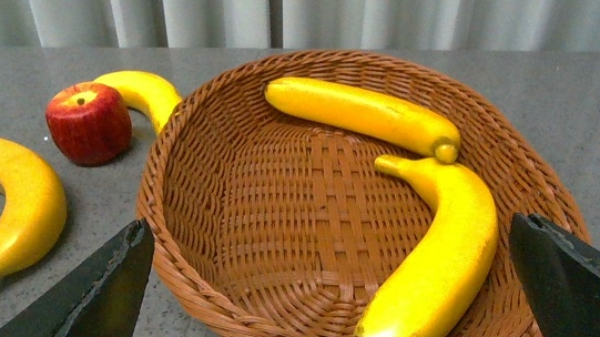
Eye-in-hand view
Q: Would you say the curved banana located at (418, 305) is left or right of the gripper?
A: Should be right.
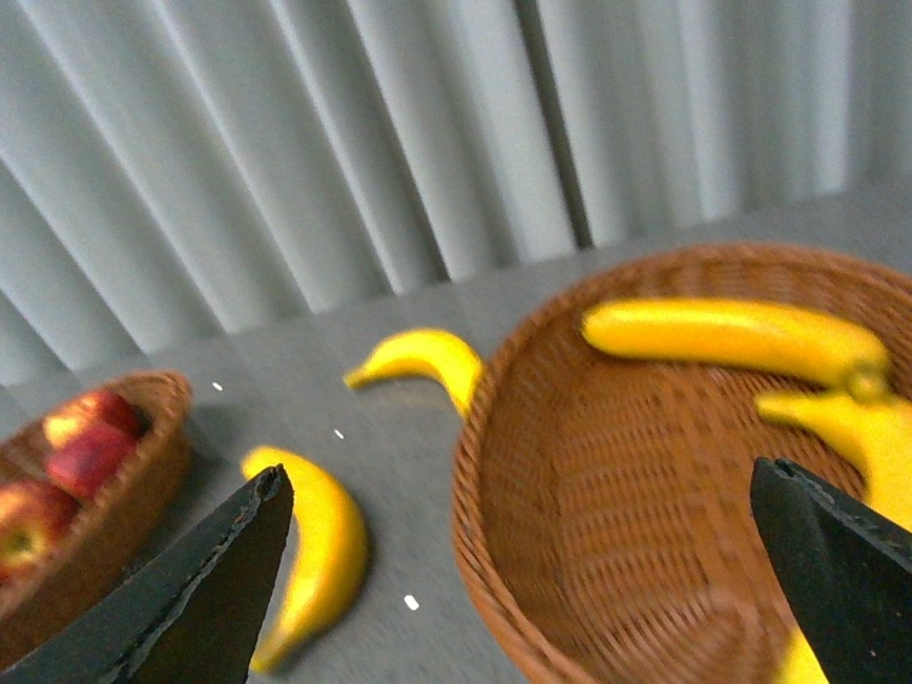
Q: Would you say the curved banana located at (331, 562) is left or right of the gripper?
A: Should be left.
